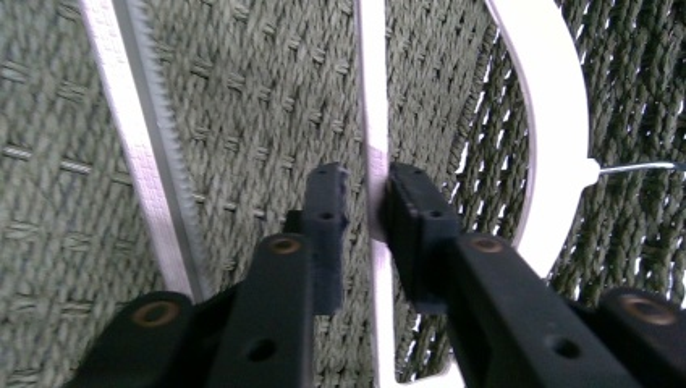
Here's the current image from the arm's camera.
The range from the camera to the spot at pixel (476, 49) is twenty centimetres.
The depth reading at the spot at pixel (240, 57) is thirteen centimetres.
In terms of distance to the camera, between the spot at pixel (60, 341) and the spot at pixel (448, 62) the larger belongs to the spot at pixel (448, 62).
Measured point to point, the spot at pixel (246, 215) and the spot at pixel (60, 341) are seven centimetres apart.
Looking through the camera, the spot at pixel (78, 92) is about eleven centimetres away.
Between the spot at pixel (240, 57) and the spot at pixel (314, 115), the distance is four centimetres.
